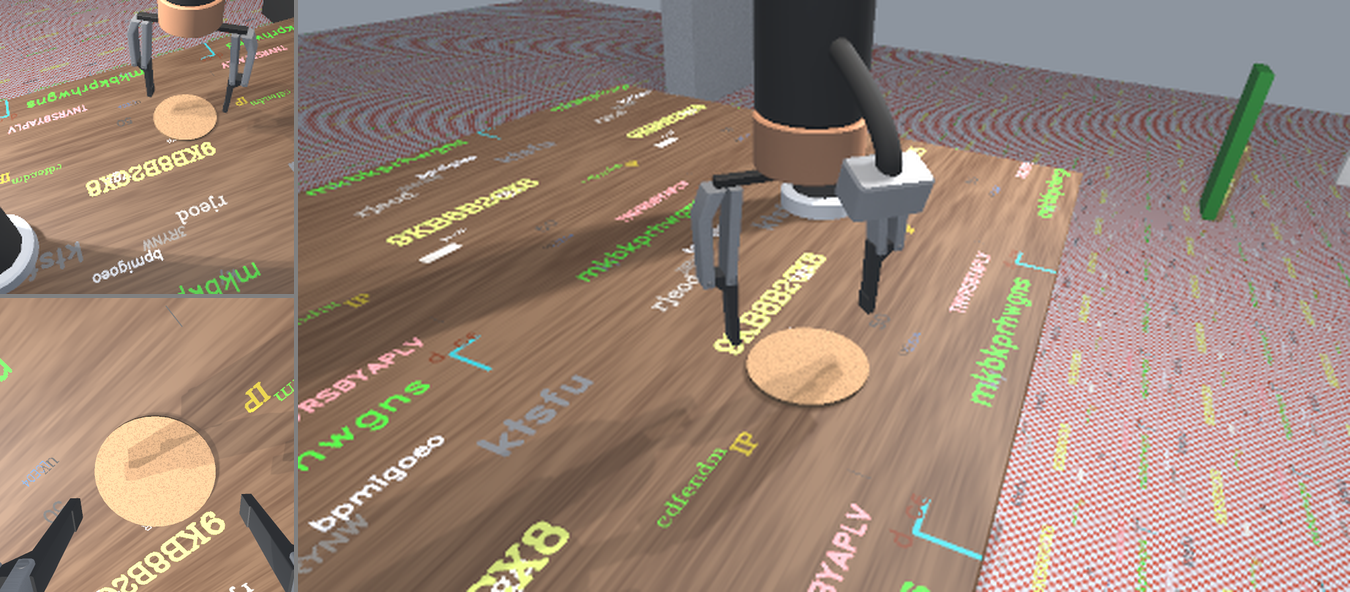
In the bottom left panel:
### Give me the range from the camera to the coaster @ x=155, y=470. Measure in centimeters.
Roughly 18.2 cm.

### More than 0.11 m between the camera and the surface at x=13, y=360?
yes

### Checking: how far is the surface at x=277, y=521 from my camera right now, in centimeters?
Depth: 19.6 cm.

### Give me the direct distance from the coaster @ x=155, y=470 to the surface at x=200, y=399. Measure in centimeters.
The distance is about 6.3 cm.

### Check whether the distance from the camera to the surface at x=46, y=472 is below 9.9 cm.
no

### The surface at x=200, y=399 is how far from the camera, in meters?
0.167 m from the camera.

